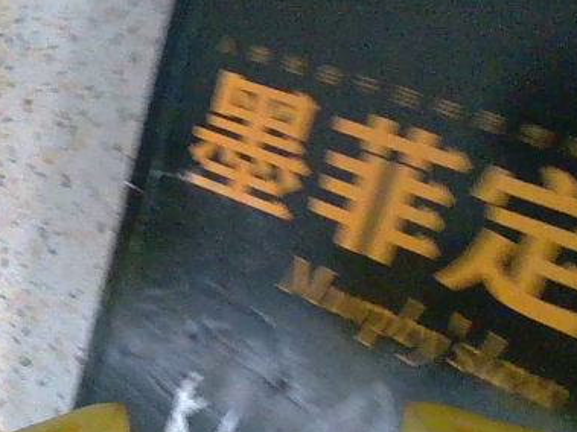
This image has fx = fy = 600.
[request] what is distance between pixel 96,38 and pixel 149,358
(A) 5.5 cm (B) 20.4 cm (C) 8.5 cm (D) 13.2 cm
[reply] (C)
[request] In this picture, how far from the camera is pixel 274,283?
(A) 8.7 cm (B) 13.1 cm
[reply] (B)
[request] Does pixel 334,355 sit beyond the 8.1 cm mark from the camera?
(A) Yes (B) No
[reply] (A)
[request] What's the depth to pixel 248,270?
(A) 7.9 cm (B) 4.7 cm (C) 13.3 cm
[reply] (C)
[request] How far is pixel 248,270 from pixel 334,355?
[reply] 2.6 cm
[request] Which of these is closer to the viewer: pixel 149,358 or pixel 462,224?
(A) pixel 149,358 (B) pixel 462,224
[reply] (B)
